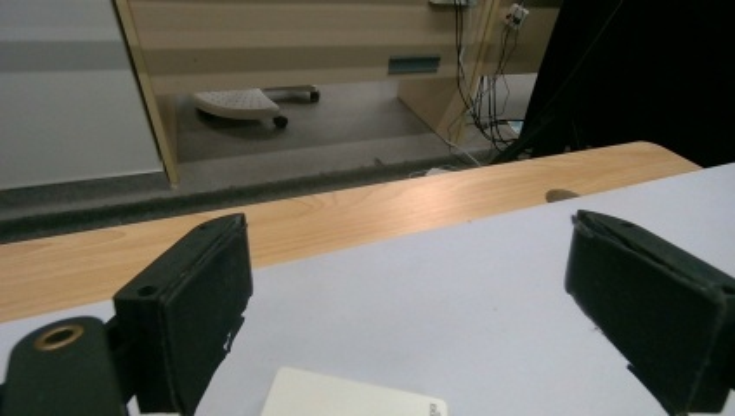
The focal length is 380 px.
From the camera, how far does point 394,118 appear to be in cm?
188.5

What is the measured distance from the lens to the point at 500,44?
1.435m

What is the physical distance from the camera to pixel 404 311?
248 mm

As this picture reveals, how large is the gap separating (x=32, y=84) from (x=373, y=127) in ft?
4.014

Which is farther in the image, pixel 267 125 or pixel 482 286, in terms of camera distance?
pixel 267 125

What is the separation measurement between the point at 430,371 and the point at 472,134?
1.683 m

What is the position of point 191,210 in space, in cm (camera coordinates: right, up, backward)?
(-57.8, -0.8, -122.8)

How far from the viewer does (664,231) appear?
34.1 cm

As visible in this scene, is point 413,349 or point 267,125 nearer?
point 413,349

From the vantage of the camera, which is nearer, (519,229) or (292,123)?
(519,229)

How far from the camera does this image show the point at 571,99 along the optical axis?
50.13 inches

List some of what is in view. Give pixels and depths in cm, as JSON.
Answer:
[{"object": "strip", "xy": [352, 399], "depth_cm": 17.6}]

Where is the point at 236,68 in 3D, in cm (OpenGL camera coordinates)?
(-40.8, 43.4, -116.4)

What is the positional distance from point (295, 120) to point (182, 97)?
0.550 metres

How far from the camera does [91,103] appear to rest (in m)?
1.058

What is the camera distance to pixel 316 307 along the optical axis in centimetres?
24.4

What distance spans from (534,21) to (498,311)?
4.959ft

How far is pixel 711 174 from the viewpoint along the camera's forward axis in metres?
0.429
